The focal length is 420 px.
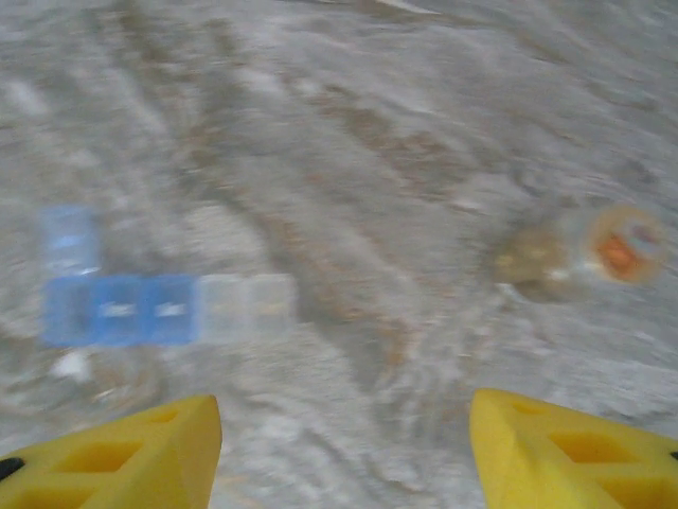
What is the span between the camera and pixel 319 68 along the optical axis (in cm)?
29.0

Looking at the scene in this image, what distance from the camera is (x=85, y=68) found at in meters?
0.28

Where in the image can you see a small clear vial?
(577, 249)

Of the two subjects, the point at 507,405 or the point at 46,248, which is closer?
the point at 507,405

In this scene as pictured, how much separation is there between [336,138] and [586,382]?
0.768 ft

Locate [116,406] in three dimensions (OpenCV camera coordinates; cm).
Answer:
(-13.7, 9.2, 25.0)

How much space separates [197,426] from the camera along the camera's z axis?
8.1 cm

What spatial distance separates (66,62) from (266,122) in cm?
14.1

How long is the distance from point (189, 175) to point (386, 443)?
0.703ft

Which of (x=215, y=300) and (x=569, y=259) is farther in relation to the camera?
(x=215, y=300)

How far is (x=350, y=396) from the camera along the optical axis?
0.855 feet

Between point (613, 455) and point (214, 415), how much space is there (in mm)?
77

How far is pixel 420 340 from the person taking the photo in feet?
0.88

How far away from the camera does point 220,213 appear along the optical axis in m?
0.27

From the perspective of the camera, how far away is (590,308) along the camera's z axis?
280 millimetres

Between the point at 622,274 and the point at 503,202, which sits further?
the point at 503,202

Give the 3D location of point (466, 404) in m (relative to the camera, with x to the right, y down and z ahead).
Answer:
(0.081, 0.096, 0.265)

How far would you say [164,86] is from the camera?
28.0 centimetres
